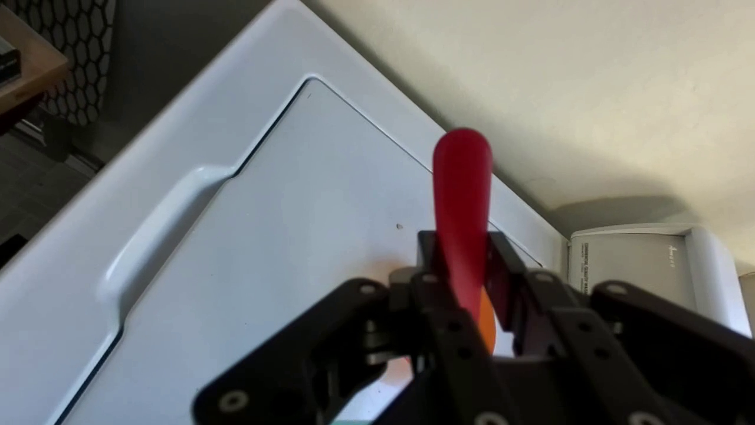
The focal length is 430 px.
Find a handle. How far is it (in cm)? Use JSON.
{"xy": [462, 189], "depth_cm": 15.4}
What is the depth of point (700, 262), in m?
0.587
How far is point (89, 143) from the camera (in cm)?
102.1
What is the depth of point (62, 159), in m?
1.062
